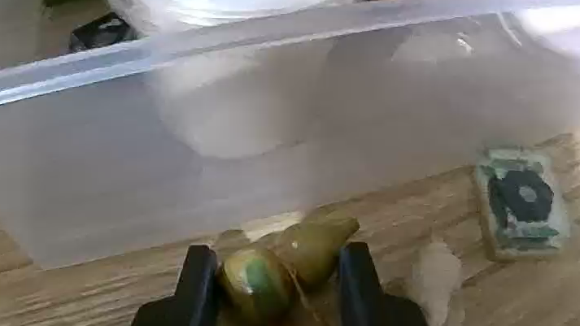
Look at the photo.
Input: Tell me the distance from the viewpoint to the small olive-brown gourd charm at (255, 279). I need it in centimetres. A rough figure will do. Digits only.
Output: 11
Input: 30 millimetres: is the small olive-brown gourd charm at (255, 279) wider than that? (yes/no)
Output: no
